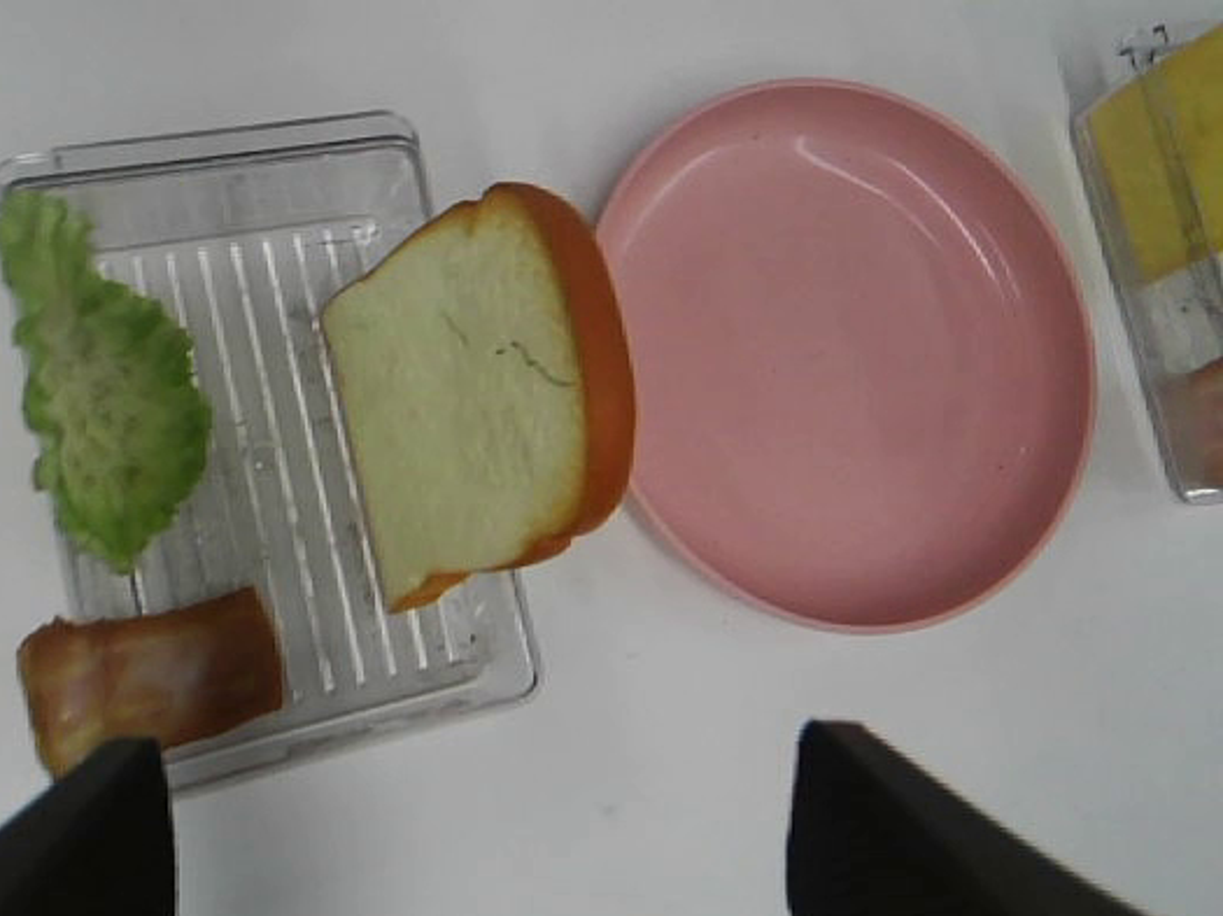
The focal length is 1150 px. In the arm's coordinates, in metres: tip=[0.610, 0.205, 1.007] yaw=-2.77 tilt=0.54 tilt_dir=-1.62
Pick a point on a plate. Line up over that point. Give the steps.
Plate: at (846, 292)
Going straight down, the gripper lands at: (258, 700)
Offset right in the picture: about 0.224 m
Offset up in the picture: about 0.162 m
Picture right, in the arm's axes = (cos(yaw), sin(yaw)) = (cos(-2.77), sin(-2.77)) = (-0.932, -0.363)
Picture up, in the arm's axes = (-sin(yaw), cos(yaw)) = (0.363, -0.932)
Move = offset right * picture right + offset up * picture up = 0.224 * (-0.932, -0.363) + 0.162 * (0.363, -0.932) = (-0.150, -0.232) m
New position = tip + move = (0.610, 0.205) + (-0.150, -0.232) = (0.460, -0.027) m
Length of the move = sqrt((-0.150)^2 + (-0.232)^2) = 0.276 m
Lined up already (within 0.02 m)? 0.276 >= 0.02, so no
